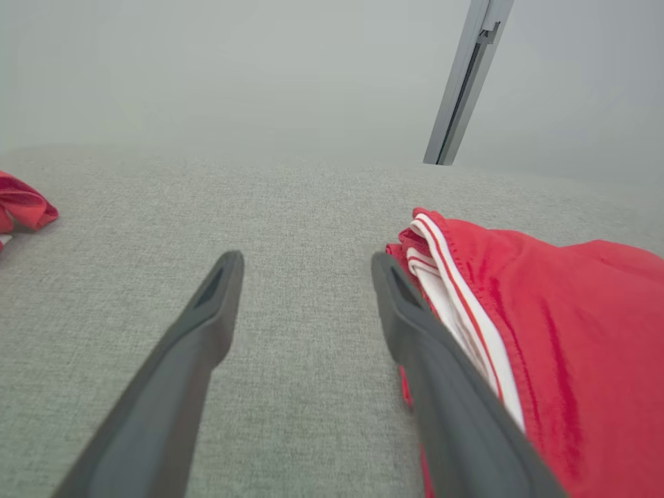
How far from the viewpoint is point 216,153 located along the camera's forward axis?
363mm

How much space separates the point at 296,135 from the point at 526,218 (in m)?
0.478

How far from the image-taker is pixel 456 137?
2.230 feet

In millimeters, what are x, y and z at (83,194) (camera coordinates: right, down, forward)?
(-206, -45, 267)

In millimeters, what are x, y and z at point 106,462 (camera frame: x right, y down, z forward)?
(-36, 34, 52)

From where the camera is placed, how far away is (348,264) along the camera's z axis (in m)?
0.226

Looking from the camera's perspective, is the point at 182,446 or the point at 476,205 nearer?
the point at 182,446

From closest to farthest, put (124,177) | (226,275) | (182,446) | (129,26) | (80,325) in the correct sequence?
(182,446), (226,275), (80,325), (124,177), (129,26)

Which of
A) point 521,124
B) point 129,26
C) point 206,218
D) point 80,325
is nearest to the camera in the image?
point 80,325

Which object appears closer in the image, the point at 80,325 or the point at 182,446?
the point at 182,446

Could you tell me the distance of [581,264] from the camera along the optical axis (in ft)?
0.666

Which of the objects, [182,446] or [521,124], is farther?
[521,124]

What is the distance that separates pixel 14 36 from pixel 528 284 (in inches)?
33.35

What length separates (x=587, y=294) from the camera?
0.182 meters

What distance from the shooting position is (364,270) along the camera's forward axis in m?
0.224

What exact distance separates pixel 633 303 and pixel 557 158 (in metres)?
0.642

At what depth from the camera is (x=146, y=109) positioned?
0.623m

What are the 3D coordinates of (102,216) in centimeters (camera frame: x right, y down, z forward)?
(-17.2, -2.5, 24.4)

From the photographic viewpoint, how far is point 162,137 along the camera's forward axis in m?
0.660

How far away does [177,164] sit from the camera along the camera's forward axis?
1.084 ft

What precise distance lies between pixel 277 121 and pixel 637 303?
0.602 m

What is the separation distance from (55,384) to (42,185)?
21.8 centimetres

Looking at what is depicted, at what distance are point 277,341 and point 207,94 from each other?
583mm
